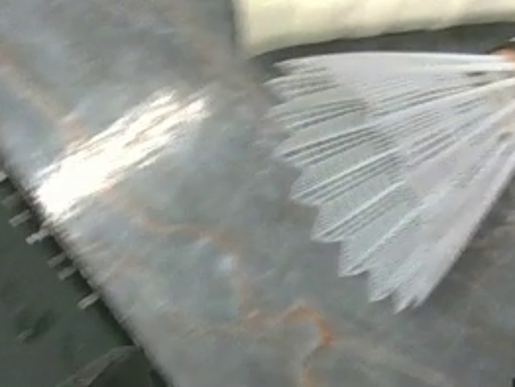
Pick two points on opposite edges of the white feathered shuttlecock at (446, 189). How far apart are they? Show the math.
Real size ≈ 5.6 cm
Opposite edges: (432, 54), (455, 263)
Size in the image = √((455 − 432)² + (263 − 54)²) = 210 px
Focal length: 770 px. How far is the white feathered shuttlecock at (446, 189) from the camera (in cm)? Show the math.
Depth = focal length × real size ÷ size in the image = 770 × 5.6 ÷ 210 = 20.5 cm
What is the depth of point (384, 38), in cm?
20.7
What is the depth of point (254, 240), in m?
0.206
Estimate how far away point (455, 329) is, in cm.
20.8
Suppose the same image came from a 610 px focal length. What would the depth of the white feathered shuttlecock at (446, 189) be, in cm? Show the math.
Depth = focal length × real size ÷ size in the image = 610 × 5.6 ÷ 210 = 16.3 cm
